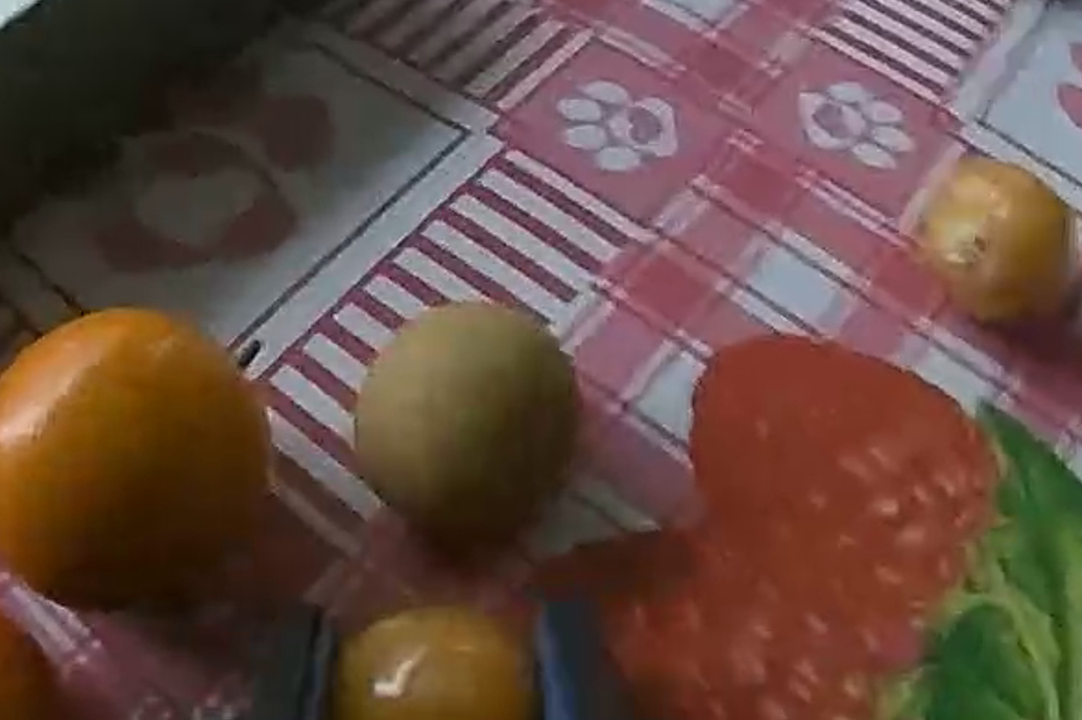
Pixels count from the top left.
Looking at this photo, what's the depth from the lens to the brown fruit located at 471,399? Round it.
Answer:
about 0.13 m
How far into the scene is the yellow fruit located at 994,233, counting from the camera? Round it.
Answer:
about 0.14 m
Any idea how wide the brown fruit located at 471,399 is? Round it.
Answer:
about 0.03 m
